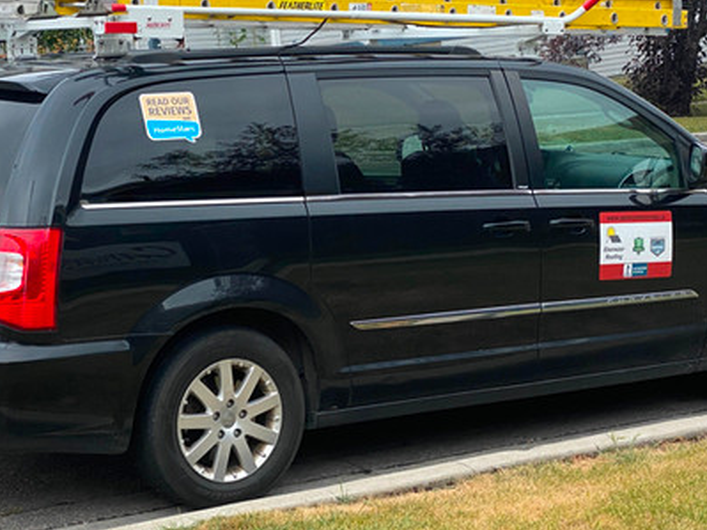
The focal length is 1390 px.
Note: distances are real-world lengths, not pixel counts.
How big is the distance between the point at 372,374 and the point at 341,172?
0.85m

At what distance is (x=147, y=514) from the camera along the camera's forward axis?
17.9 feet

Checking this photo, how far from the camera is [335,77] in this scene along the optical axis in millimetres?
5866

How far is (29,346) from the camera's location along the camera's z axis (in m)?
5.01

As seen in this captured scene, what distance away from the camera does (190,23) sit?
276 inches

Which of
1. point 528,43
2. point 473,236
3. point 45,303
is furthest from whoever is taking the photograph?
point 528,43

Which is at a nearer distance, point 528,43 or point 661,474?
point 661,474

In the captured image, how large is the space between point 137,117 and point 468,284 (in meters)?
1.62

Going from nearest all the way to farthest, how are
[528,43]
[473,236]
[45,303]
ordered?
[45,303] → [473,236] → [528,43]

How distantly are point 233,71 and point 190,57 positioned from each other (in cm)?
18

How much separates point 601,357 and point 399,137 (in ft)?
4.66

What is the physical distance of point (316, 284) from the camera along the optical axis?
5.61 metres

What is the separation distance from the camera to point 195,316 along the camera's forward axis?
530 centimetres

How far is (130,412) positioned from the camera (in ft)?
17.2

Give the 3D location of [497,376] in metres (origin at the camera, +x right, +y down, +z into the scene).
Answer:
(0.63, 0.49, 6.15)

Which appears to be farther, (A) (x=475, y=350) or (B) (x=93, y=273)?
(A) (x=475, y=350)

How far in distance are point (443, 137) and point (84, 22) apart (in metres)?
1.73

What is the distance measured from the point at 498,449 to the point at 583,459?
2.31 ft

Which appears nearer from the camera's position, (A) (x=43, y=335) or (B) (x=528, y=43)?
(A) (x=43, y=335)

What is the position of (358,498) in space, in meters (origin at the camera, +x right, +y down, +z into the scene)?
(0.02, 0.89, 5.31)

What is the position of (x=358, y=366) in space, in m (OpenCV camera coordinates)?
(0.02, 0.42, 5.78)

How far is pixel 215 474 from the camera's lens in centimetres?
544

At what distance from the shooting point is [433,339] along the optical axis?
5.94 meters
